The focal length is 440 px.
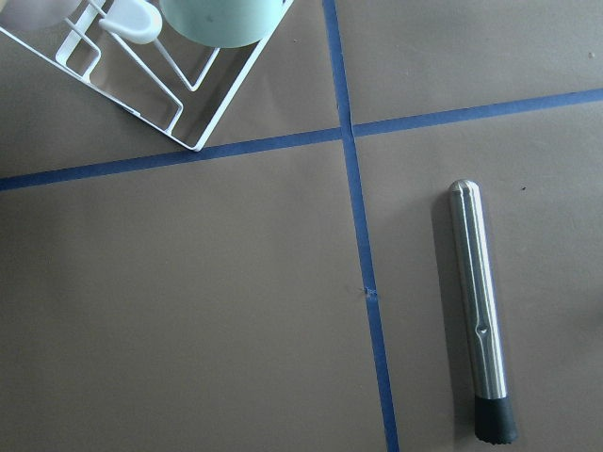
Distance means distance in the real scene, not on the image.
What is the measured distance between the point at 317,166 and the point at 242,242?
88 mm

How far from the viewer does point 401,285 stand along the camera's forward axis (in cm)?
36.1

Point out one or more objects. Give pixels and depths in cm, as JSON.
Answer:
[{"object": "steel muddler", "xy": [481, 321], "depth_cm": 34.4}]

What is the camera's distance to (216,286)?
1.182ft

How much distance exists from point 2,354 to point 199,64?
11.37 inches

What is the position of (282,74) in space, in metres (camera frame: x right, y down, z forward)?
(-0.016, -0.124, 0.354)

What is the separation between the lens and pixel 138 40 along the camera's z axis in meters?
0.199

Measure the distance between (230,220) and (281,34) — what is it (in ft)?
0.512

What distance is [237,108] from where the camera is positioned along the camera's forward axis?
355mm

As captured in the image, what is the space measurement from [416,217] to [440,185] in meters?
0.032

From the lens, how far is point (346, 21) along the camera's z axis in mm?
353

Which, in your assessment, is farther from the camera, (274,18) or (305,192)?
(305,192)

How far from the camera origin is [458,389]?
364mm

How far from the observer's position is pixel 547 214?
360mm

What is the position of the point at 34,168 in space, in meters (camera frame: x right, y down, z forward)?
(-0.218, -0.049, 0.356)

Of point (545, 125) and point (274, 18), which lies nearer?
point (274, 18)

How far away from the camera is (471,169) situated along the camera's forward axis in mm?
358
